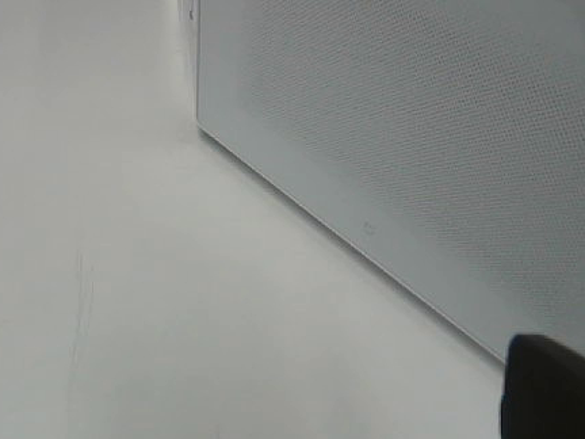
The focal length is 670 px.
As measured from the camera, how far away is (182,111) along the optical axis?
563 mm

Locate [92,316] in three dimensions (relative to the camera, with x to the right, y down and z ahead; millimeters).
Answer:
(-127, 62, 417)

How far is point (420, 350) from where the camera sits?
43.0cm

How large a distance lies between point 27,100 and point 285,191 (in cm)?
23.7

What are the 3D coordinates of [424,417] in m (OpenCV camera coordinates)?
(0.077, 0.116, 0.398)

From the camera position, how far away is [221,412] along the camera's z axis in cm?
38.4

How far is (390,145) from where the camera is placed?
395mm

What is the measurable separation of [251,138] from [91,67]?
19.6cm

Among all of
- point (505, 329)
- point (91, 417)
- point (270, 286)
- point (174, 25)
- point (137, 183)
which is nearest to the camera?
point (91, 417)

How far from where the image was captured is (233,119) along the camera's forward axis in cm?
49.5

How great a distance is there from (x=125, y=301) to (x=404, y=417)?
0.187m

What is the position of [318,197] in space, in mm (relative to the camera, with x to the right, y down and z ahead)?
(18, -16, 471)

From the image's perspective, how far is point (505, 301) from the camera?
0.392m

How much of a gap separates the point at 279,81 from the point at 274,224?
0.106 m

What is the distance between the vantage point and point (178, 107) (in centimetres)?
56.5

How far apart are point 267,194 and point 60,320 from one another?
0.180 metres

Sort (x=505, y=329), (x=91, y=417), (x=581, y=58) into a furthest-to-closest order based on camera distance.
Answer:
(x=505, y=329), (x=91, y=417), (x=581, y=58)

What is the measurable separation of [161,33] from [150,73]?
0.067 metres

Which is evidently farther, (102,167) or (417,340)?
(102,167)

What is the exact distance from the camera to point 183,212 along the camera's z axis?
0.486 m

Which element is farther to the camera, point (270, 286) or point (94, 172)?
point (94, 172)

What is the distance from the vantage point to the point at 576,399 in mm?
102

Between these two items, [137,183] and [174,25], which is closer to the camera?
[137,183]
